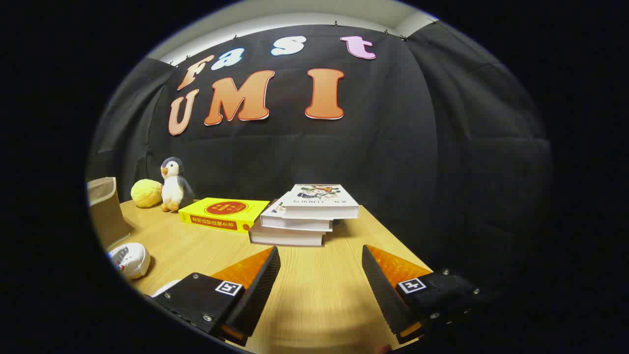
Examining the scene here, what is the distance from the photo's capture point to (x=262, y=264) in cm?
10.5

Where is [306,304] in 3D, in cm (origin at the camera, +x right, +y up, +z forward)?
(-1.4, -15.1, 12.7)

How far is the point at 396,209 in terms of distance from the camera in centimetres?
66.5

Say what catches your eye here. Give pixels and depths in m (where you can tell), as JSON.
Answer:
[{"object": "beige fabric storage box", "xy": [105, 211]}, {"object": "plush penguin", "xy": [173, 184]}, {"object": "flat yellow book", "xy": [223, 214], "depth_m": 0.358}, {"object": "white sneaker", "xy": [131, 259]}, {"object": "yellow plush ball", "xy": [146, 192]}, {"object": "light wooden counter", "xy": [314, 290], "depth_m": 0.154}]

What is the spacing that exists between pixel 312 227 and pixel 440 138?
681 mm

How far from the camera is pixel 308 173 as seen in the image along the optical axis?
0.669 metres

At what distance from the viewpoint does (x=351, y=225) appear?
16.02 inches

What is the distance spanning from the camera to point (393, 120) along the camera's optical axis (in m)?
0.619

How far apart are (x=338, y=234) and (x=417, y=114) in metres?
0.690

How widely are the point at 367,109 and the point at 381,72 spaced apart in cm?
28.7

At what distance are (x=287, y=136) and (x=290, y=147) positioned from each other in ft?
0.183

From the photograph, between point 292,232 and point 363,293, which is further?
point 292,232

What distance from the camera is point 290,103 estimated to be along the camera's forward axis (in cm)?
61.3

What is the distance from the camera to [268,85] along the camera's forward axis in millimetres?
587

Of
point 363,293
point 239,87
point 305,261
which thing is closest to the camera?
point 363,293

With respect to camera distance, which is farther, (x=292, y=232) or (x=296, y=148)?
(x=296, y=148)

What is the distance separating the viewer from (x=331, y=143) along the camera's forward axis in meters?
0.650

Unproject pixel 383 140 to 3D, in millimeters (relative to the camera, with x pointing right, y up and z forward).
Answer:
(277, 214, 644)
